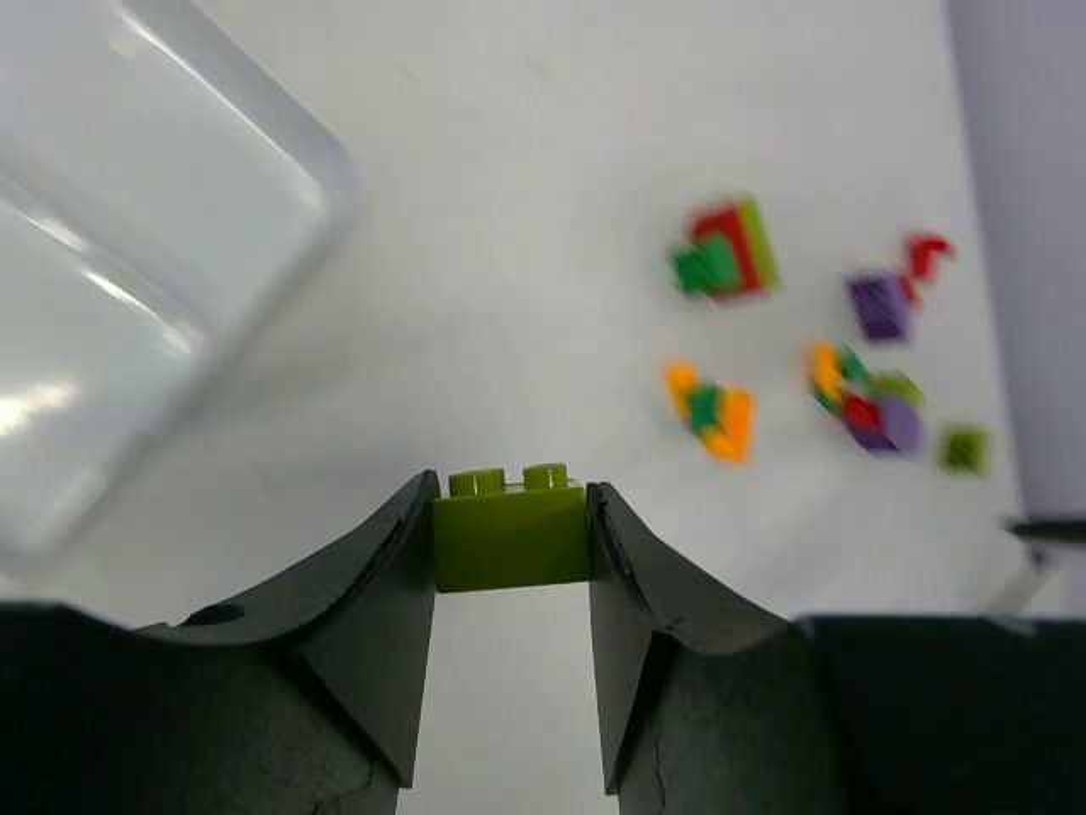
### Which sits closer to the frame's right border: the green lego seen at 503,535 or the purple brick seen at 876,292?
the purple brick

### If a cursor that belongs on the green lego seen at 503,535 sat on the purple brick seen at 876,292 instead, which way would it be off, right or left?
right

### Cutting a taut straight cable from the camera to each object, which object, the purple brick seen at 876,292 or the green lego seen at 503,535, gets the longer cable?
the purple brick

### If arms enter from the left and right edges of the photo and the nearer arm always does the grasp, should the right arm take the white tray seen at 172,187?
no

